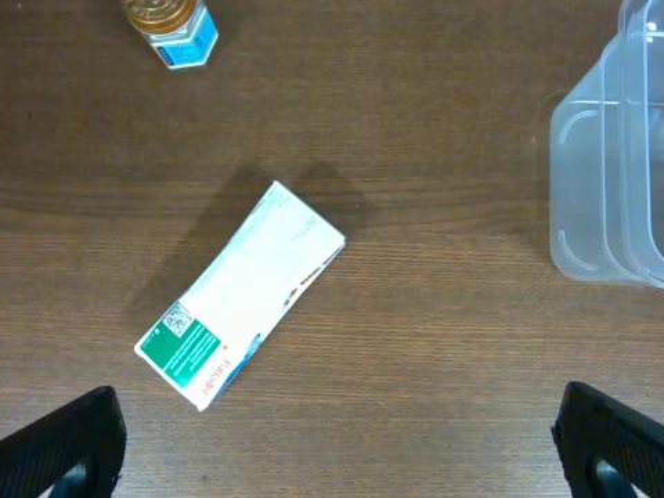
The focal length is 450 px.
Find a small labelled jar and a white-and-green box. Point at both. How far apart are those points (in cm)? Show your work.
Small labelled jar: at (174, 26), depth ≈ 25.1 cm
White-and-green box: at (209, 332), depth ≈ 23.4 cm
Difference in the image plane ≈ 17.1 cm
Depth difference = 25.1 - 23.4 = 1.7 cm
Total distance = sqrt(difference in the image plane^2 + depth difference^2) = sqrt(17.1^2 + 1.7^2) = 17.2 cm
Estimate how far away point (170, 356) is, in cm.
23.3
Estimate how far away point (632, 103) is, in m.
0.177
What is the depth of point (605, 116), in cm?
19.8
